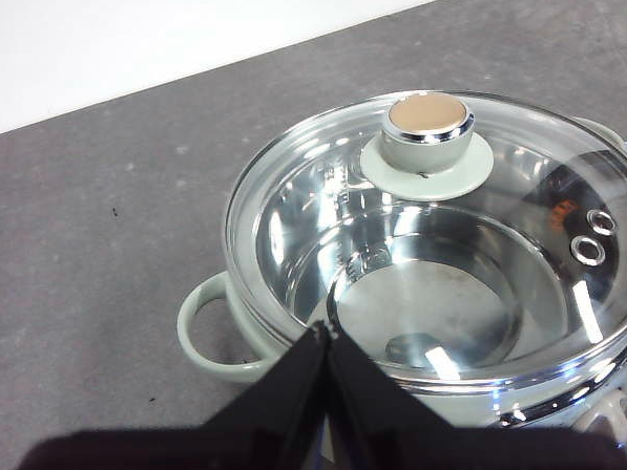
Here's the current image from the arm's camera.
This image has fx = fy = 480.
In camera coordinates, the spot at (464, 118) has a depth of 23.1cm.
Looking at the spot at (32, 6) and the spot at (284, 240), the camera sits closer to the spot at (284, 240).
Out of the lidded pot at (443, 282) and the spot at (624, 355), the one further from the camera is the lidded pot at (443, 282).
Between the spot at (40, 204) and the spot at (434, 335), the one that comes first in depth is the spot at (434, 335).
The camera sees the spot at (266, 137) at a depth of 60.3cm.
The spot at (624, 355) and the lidded pot at (443, 282) are 15.6cm apart.
